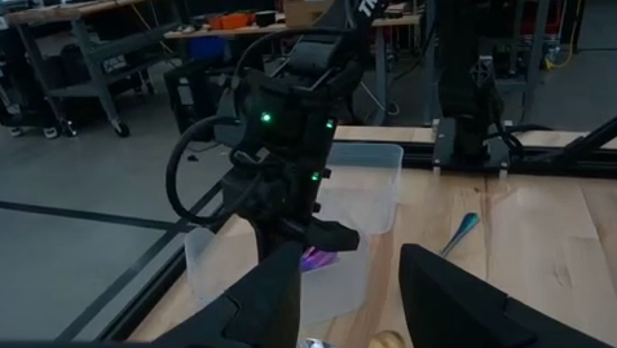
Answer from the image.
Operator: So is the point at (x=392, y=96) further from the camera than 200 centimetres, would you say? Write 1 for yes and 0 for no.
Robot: 1
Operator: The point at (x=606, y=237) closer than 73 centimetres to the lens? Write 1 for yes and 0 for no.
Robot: 1
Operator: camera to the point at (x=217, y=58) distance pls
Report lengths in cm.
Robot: about 333.2 centimetres
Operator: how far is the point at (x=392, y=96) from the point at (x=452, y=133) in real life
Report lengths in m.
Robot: about 2.799 metres
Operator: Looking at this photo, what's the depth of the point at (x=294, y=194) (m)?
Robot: about 0.432 metres
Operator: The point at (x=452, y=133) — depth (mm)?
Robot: about 780 millimetres
